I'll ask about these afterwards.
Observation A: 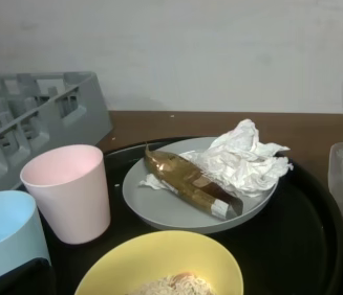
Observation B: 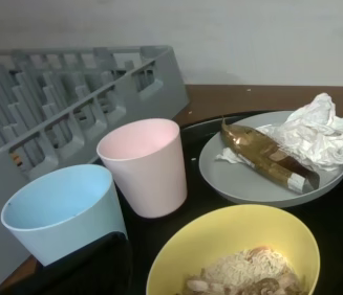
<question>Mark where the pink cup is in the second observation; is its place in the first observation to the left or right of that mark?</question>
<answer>Left</answer>
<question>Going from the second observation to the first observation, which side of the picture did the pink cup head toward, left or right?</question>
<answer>Left</answer>
